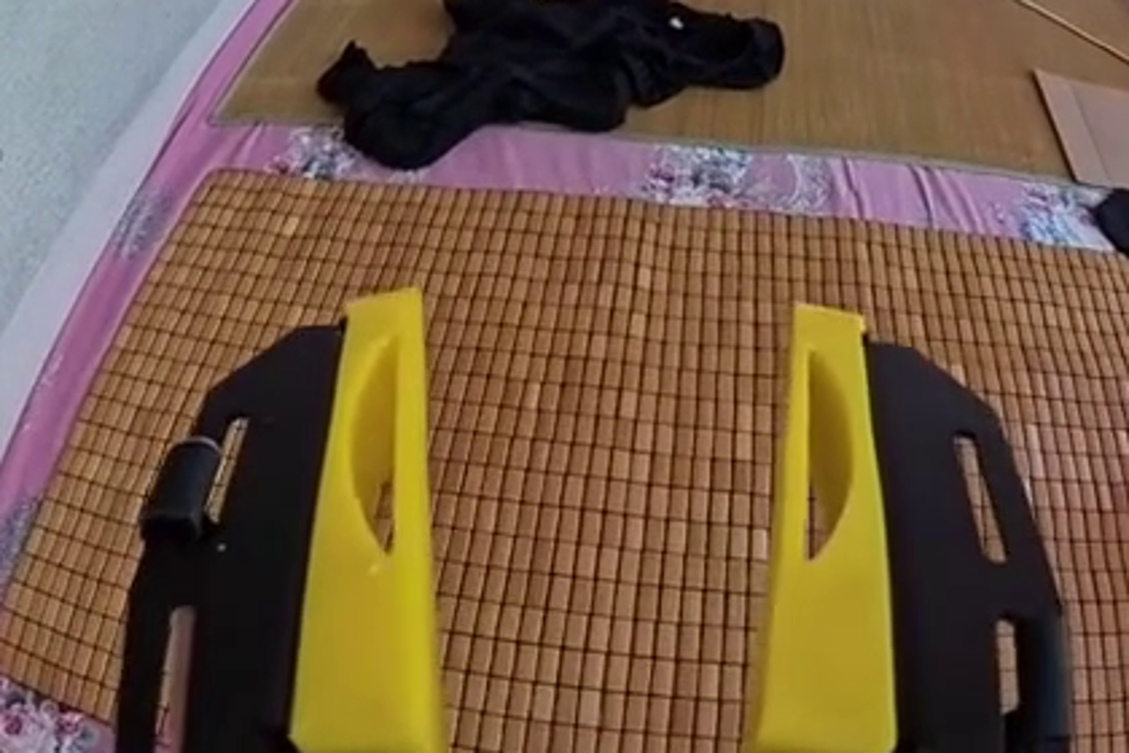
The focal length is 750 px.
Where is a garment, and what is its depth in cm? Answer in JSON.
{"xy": [517, 60], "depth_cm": 112.8}
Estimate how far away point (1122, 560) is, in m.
0.734
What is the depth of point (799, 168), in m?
1.076
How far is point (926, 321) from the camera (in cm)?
92.4
